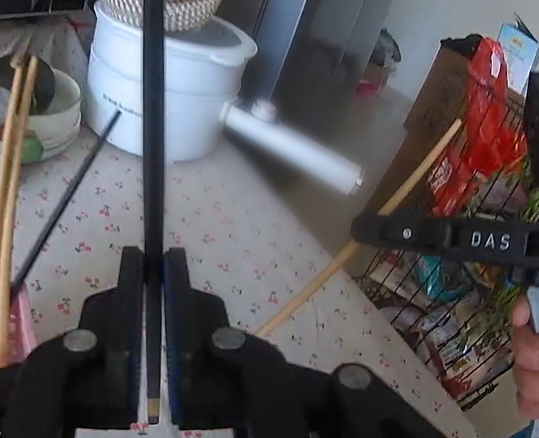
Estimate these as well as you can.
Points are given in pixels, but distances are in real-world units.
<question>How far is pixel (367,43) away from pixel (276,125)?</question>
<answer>85.2 cm</answer>
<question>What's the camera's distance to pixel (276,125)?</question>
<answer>53.8 cm</answer>
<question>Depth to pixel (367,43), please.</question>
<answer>120.7 cm</answer>
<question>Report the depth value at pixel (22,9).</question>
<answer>48.3 cm</answer>
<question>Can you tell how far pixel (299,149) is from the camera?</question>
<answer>53.4 cm</answer>
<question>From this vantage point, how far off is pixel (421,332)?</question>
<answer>54.4 cm</answer>
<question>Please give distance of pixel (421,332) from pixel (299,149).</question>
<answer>31.1 cm</answer>
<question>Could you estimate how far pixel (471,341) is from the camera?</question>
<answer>46.1 cm</answer>
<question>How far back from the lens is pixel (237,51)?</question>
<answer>48.5 cm</answer>
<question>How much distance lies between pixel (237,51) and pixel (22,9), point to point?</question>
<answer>35.0 cm</answer>
